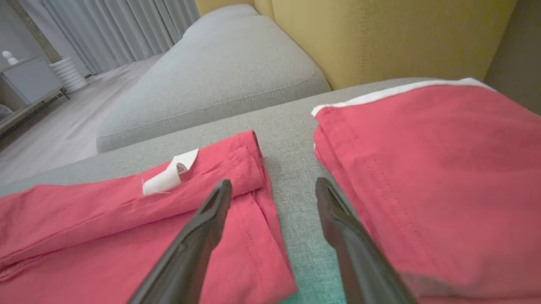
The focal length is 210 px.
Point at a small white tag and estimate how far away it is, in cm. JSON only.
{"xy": [166, 180], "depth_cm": 14.7}
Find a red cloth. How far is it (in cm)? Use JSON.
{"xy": [89, 233], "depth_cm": 14.1}
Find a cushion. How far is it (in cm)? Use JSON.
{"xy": [282, 123], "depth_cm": 23.8}
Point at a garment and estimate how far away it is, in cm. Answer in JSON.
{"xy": [429, 145], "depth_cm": 11.1}
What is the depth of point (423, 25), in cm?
31.9
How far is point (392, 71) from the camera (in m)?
0.365
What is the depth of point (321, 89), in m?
0.437
